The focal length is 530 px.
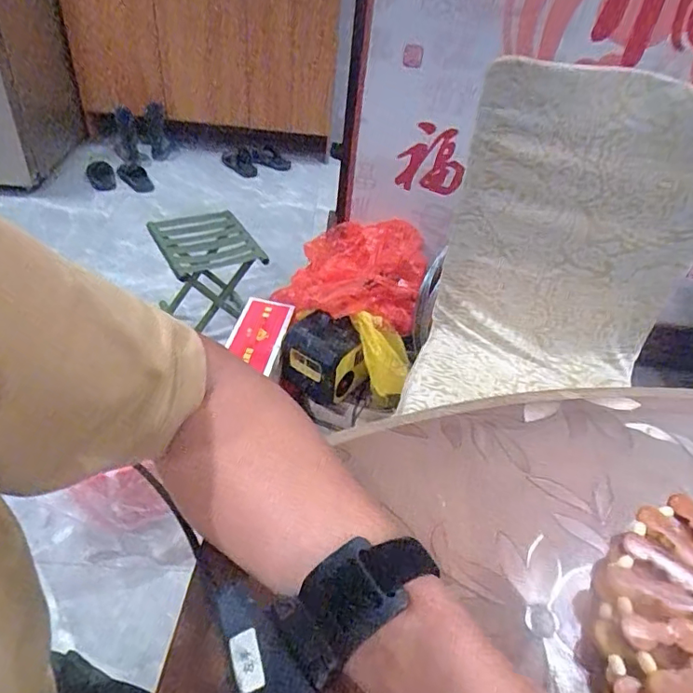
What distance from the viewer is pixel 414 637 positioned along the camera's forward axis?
21.3 cm

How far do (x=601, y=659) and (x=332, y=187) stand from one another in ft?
8.217

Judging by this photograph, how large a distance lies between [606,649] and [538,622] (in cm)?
3.3

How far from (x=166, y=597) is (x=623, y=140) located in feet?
3.794

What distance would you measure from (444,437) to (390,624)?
17.1 centimetres

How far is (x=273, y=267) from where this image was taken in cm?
210.9

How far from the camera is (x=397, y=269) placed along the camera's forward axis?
1.391m

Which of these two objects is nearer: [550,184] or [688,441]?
[688,441]

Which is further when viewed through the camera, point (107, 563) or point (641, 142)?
point (107, 563)

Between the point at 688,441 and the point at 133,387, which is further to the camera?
the point at 688,441

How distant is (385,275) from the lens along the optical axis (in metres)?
1.272

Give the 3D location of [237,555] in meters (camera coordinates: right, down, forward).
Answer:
(-0.056, 0.107, 0.272)

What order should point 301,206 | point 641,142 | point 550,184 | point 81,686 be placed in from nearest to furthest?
point 81,686 < point 641,142 < point 550,184 < point 301,206

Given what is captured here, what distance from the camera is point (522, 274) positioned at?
0.968m

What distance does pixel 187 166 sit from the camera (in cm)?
265.4

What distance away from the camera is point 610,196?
0.858 metres

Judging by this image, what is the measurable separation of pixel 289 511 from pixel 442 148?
1187 mm

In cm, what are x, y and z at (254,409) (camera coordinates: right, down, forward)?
(-5.2, 3.5, 29.9)

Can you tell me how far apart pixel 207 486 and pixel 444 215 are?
3.771ft

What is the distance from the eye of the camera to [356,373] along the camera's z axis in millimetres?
1268

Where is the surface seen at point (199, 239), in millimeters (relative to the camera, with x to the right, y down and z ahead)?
(-433, -315, 1565)

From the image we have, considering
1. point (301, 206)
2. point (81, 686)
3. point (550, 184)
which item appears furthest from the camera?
point (301, 206)

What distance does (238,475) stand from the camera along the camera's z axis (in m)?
0.274
